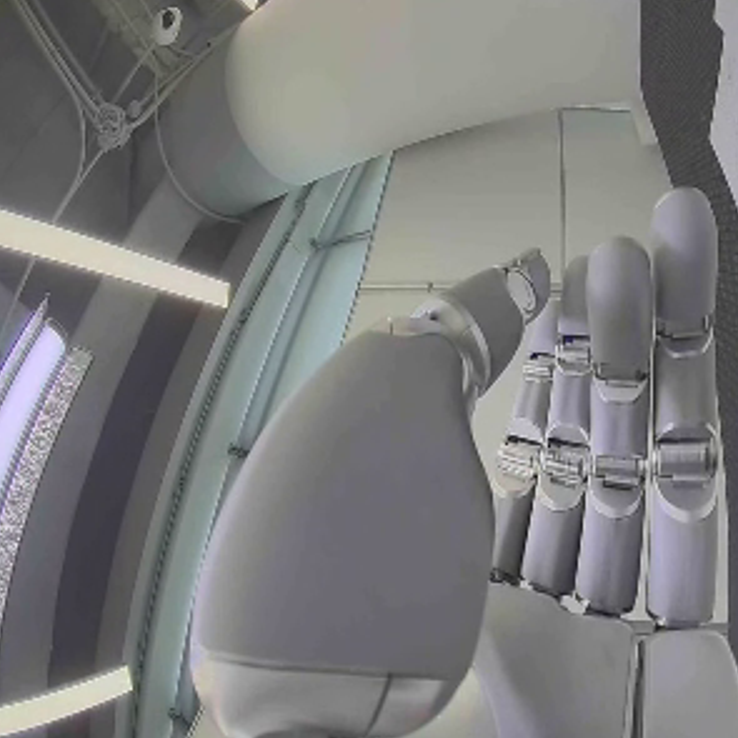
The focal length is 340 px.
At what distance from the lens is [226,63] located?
1269 mm

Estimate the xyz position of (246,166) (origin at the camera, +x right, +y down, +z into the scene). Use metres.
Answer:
(-0.653, -0.809, 1.616)

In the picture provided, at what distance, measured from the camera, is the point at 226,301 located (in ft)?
4.671

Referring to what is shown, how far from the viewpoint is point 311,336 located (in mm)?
1906

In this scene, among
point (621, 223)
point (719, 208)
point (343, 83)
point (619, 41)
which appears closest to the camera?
point (719, 208)

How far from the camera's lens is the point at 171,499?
55.82 inches

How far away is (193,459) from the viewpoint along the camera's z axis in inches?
60.44

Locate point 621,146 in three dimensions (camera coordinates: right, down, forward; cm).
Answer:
(96.1, -74.8, 100.0)

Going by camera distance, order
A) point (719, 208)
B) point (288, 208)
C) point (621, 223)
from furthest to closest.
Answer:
1. point (288, 208)
2. point (621, 223)
3. point (719, 208)

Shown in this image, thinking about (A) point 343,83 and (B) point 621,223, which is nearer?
(B) point 621,223

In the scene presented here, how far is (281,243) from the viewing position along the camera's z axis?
6.783 feet

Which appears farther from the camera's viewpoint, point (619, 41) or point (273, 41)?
point (273, 41)

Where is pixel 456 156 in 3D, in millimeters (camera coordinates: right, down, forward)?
(388, -834, 1501)

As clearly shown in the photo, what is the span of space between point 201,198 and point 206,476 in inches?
47.20

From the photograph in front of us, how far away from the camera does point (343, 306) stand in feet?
6.062

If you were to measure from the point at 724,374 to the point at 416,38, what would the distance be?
1.180m

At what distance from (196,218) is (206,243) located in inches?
5.09

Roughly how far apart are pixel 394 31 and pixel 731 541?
1347mm

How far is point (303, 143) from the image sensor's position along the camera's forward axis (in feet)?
4.754

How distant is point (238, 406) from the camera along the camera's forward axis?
1760mm

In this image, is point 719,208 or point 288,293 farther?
point 288,293

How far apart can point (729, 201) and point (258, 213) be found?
220.7 cm

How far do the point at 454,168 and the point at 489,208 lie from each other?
34.0 centimetres
